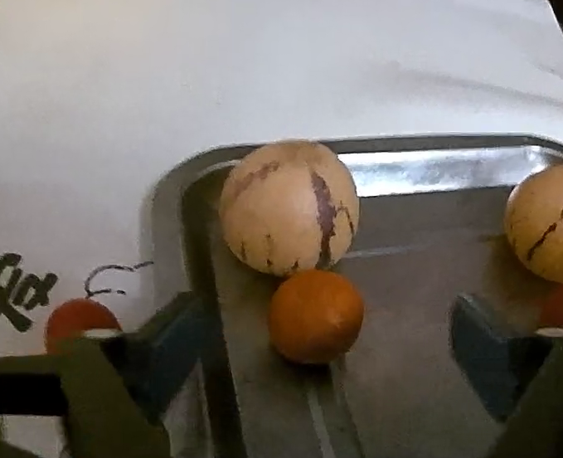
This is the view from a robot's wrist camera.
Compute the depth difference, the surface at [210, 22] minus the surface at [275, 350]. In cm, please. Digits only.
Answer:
16.3
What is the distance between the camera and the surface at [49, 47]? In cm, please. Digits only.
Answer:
31.7
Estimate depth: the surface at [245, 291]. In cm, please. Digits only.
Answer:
21.0
